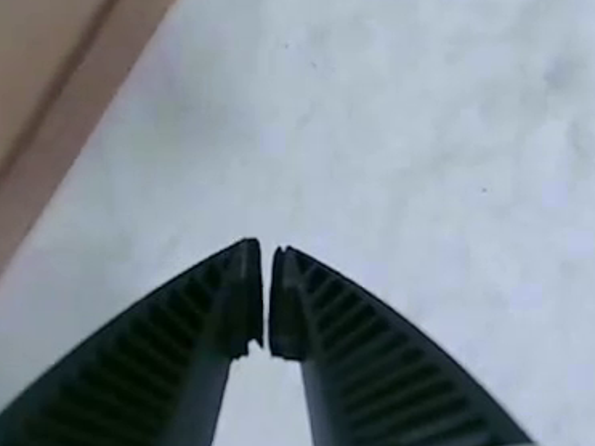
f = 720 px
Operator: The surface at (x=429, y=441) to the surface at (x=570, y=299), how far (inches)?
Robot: about 3.9 inches
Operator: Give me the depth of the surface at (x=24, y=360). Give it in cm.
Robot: about 16.0 centimeters
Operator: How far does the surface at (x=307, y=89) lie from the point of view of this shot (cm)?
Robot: about 15.8 centimeters
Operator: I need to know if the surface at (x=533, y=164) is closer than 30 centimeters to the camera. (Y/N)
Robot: Y
